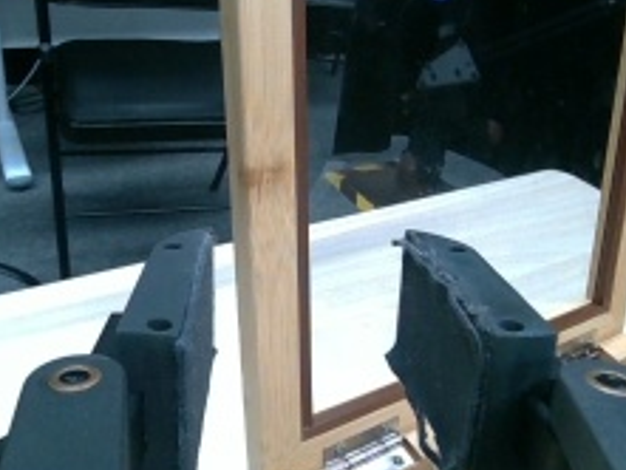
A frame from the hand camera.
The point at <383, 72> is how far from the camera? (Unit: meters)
It's 0.218 m away.

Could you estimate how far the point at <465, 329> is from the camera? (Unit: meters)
Approximately 0.085 m.

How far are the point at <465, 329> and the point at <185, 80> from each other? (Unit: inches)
About 49.2 in, straight-line.

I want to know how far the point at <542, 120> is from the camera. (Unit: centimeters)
Maybe 27.8 cm.

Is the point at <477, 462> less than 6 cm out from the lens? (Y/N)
N.

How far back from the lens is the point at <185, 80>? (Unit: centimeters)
Roughly 125.6 cm.

